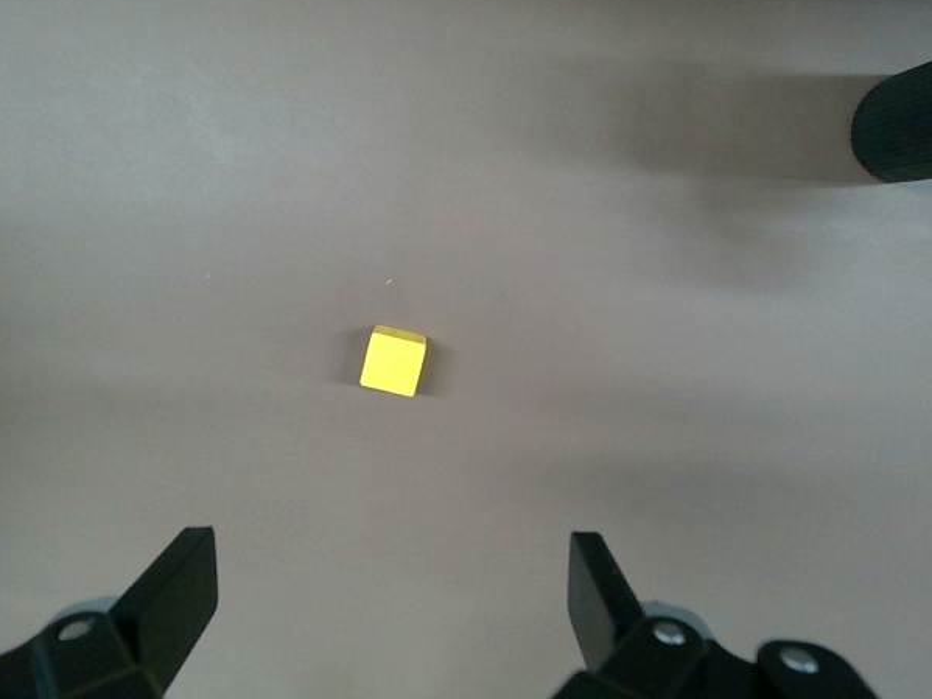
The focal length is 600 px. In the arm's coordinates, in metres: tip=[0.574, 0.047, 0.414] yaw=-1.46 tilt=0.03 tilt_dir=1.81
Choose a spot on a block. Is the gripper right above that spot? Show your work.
Block: pixel (394, 361)
Spot straight below the gripper: (434, 337)
Error right in the picture ≈ -0.035 m
Error up in the picture ≈ -0.014 m
Picture right, in the arm's axes = (cos(yaw), sin(yaw)) = (cos(-1.46), sin(-1.46)) = (0.111, -0.994)
Picture up, in the arm's axes = (-sin(yaw), cos(yaw)) = (0.994, 0.111)
Move = error right × picture right + error up × picture up = -0.035 × (0.111, -0.994) + (-0.014) × (0.994, 0.111) = (-0.018, 0.033) m
Goal = tip + move = (0.574, 0.047) + (-0.018, 0.033) = (0.556, 0.080) m
Length of the move = √((-0.018)² + 0.033²) = 0.038 m
Lined up (within 0.02 m)? 0.038 ≥ 0.02, so no
